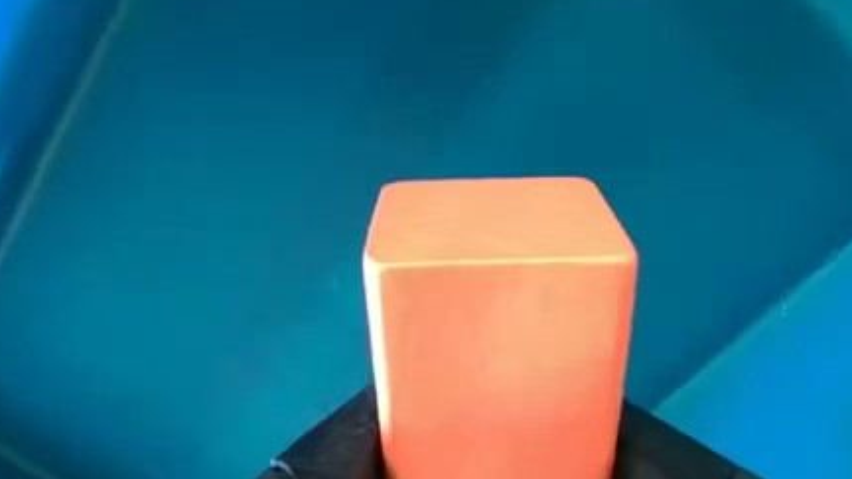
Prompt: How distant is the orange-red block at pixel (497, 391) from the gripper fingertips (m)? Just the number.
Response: 0.032

